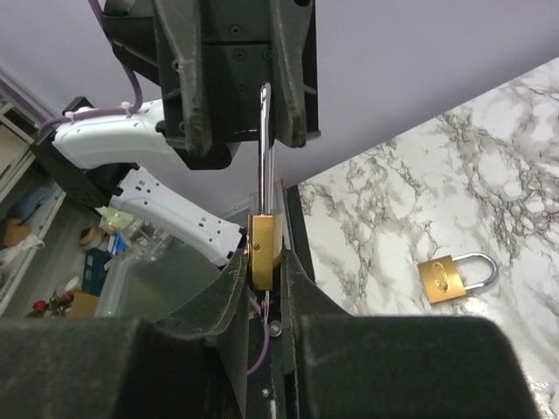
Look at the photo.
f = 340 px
**Question:** From the camera, how far is point (282, 200)?
**Answer:** 0.81m

**Question:** Give the depth of point (77, 188) relative to the camera.
**Answer:** 0.46m

**Question:** Which is the more faraway one, point (541, 362) or point (92, 257)?
**Answer:** point (92, 257)

**Question:** Give me the depth of point (12, 175).
**Answer:** 2.14m

**Question:** Tell me if point (442, 278) is nearer to the camera than 0.2m.
**Answer:** no

